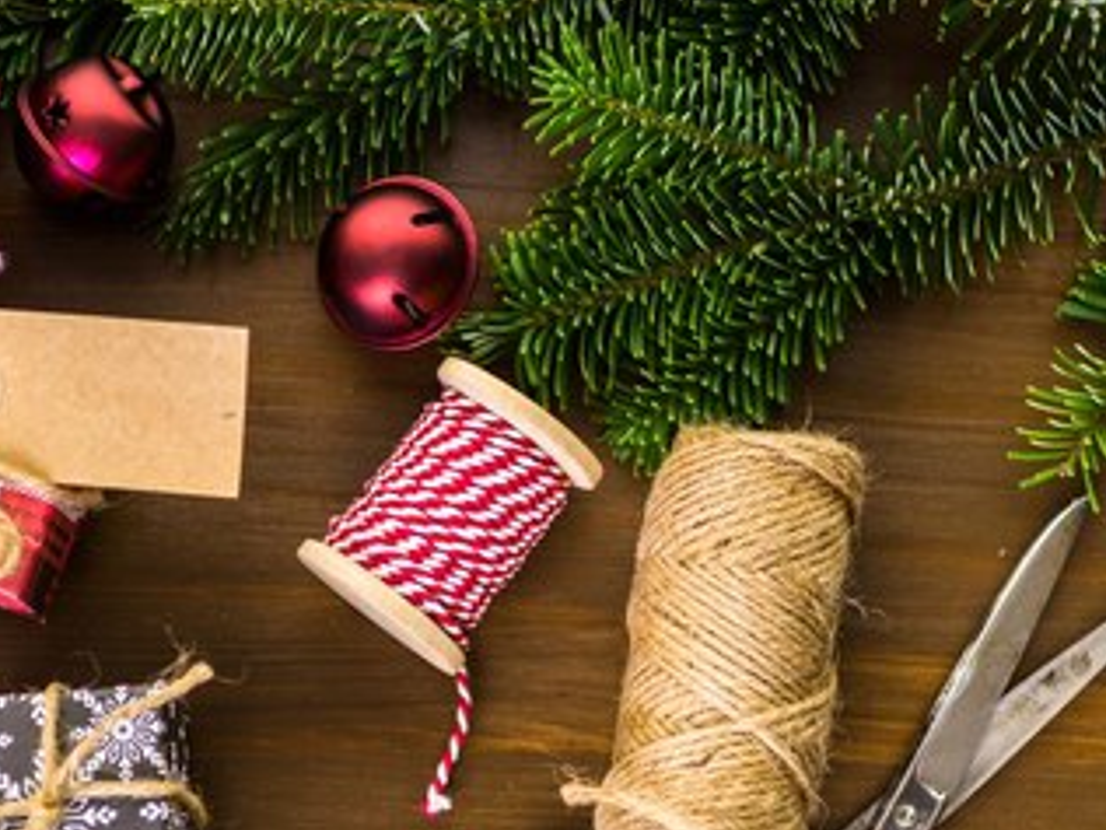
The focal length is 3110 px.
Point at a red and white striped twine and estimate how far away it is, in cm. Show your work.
Position in the image: (453, 530)
Endpoints: (425, 810), (467, 397)
Span in pixels = √((467 − 425)² + (810 − 397)²) = 415 px
Real span ≈ 10.3 cm
Distance from the camera = focal length × real span ÷ span in pixels = 3110 × 10.3 ÷ 415 = 77.2 cm
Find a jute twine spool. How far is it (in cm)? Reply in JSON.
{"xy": [733, 656], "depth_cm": 76.5}
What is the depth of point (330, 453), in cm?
81.5
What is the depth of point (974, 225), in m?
0.768
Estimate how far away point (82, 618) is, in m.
0.814
